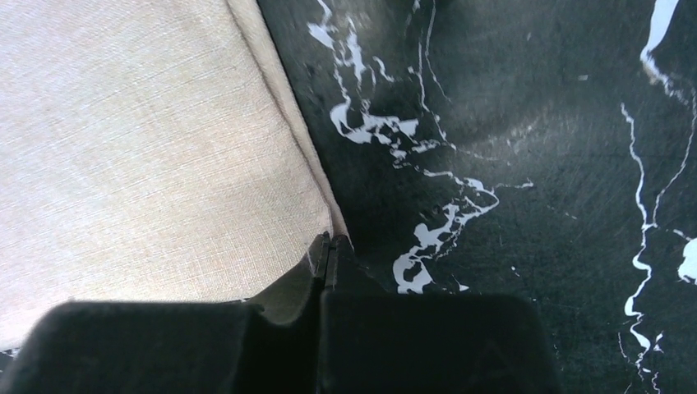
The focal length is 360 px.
Q1. Hey, which is nearer the camera, pixel (263, 83) or the napkin near (140, 148)?
A1. Pixel (263, 83).

Q2. Need to know if pixel (487, 90) is further from the camera than pixel (610, 318). Return a boolean.
A2. False

Q3. Estimate depth: pixel (436, 149). Report lengths in m.
A3. Approx. 0.130 m.

